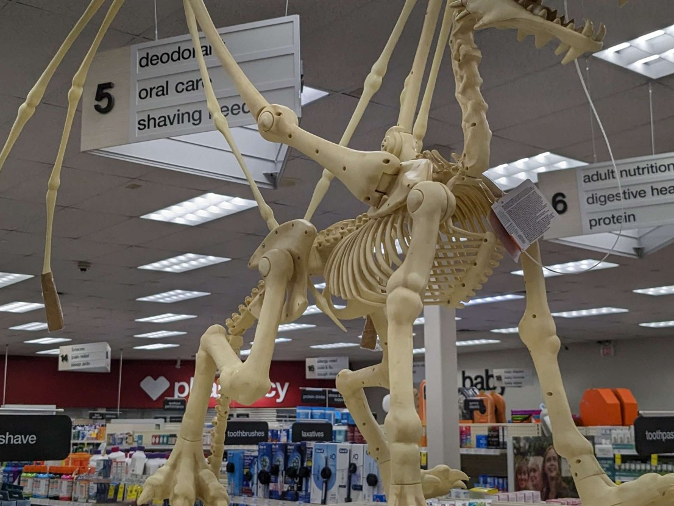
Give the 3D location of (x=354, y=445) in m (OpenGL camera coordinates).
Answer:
(0.11, -1.14, -5.11)

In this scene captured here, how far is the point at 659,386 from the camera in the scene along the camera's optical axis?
17607 millimetres

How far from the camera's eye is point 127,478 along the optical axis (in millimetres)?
5163

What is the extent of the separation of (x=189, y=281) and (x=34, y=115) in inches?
225

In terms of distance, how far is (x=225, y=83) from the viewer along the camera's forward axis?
310 centimetres

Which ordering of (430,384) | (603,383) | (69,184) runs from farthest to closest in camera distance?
(603,383) → (69,184) → (430,384)

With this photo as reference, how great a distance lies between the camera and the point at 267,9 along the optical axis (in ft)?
14.0

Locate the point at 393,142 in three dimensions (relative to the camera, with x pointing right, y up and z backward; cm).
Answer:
(14, 28, -215)

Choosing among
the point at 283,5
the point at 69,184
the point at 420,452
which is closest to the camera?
the point at 420,452

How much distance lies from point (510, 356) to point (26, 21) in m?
17.1

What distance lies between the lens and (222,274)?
10.7 metres

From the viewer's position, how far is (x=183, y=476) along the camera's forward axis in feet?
8.06

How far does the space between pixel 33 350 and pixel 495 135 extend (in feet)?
52.4

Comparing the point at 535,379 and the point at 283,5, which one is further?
the point at 535,379

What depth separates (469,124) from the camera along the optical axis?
2023 mm

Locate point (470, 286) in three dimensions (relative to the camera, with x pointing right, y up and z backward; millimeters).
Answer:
(355, -89, -2259)

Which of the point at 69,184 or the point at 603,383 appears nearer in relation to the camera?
the point at 69,184

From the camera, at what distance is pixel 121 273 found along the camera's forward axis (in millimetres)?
10658

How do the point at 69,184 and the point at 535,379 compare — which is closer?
the point at 69,184

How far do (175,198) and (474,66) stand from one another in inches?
228

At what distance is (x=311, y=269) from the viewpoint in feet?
7.92

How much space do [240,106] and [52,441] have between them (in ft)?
4.48

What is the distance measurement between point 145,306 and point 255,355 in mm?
11312
